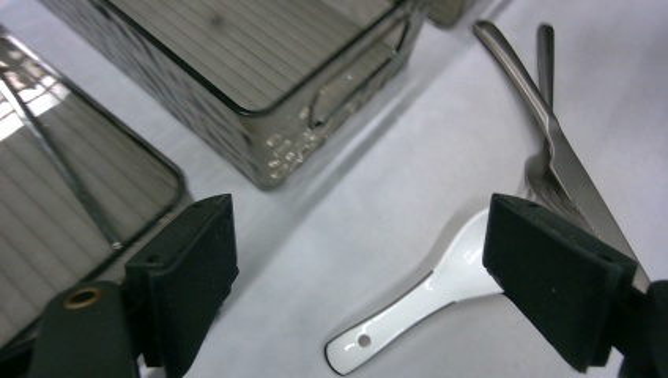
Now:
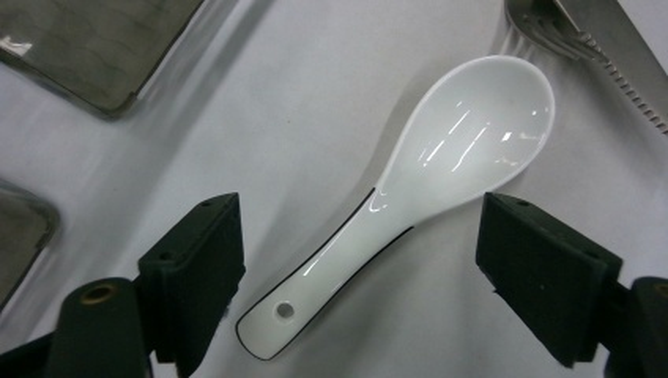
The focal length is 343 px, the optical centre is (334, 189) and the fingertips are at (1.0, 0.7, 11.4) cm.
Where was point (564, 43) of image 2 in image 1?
[562, 205]
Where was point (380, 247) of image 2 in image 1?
[433, 310]
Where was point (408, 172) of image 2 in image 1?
[456, 265]
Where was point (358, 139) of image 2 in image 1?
[421, 237]
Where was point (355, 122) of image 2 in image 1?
[421, 225]
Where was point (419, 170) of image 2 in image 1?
[464, 266]
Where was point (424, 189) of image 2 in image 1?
[465, 280]
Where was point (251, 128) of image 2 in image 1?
[353, 215]
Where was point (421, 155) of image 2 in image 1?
[466, 254]
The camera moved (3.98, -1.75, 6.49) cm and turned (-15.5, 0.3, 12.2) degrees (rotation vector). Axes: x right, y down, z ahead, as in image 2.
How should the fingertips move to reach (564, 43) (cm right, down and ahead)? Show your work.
In image 1: (562, 205)
Lens distortion: small, but the point shifts too little to triangulate reliably
Estimated depth ≈ 13.3 cm
Right of the camera ≈ 9.1 cm
Down from the camera ≈ -5.7 cm
Offset = (right, down, depth) − fingertips = (9.1, -5.7, 13.3) − (1.0, 0.7, 11.4) = (8.1, -6.4, 1.9) cm
Would closing now pinch that exact spot? no
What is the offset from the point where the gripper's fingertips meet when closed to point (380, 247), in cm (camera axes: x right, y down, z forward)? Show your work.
In image 1: (433, 310)
Lens distortion: small
Without the rotation = (433, 310) rotated by (15.5, -0.3, -12.2) degrees = (439, 191)
Disparity in x = 439 − 380 = 59 px
Pixels from centre = 439 − 334 = 105 px
Depth = (focal length × move right − pixels from centre × move ahead) ÷ disparity = (343 × 3.98 − 105 × 6.49) ÷ 59 = (1365.14 − 681.45) ÷ 59 = 683.69 ÷ 59 = 11.6 cm
Right of the camera = (x − centre x) × depth ÷ focal length = (380 − 334) × 11.6 ÷ 343 = 1.6 cm
Down from the camera = (y − centre y) × depth ÷ focal length = (247 − 189) × 11.6 ÷ 343 = 2.0 cm
Offset = (right, down, depth) − fingertips = (1.6, 2.0, 11.6) − (1.0, 0.7, 11.4) = (0.6, 1.3, 0.2) cm
Would closing now pinch that exact spot? maybe
